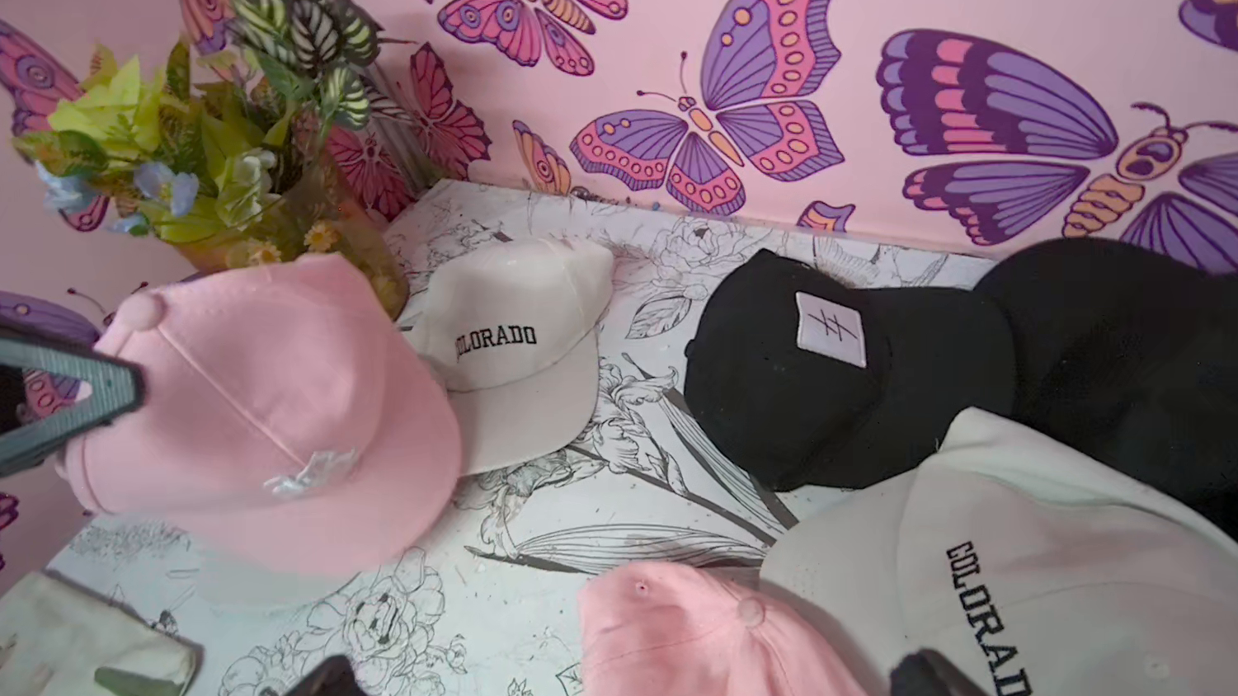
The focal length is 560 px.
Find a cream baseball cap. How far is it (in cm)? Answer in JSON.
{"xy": [518, 299], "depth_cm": 45.5}
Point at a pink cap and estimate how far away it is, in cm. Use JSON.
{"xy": [287, 447], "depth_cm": 25.4}
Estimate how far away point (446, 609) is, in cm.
39.0
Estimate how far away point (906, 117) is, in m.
0.44
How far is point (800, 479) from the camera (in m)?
0.37
